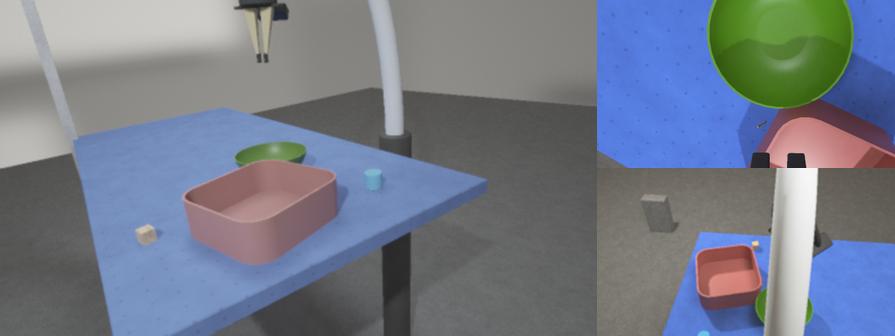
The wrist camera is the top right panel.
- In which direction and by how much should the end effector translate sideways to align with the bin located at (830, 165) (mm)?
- 90 millimetres right.
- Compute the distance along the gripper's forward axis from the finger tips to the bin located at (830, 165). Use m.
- Roughly 0.251 metres.
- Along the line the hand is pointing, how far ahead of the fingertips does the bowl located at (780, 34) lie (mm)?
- Roughly 253 millimetres.
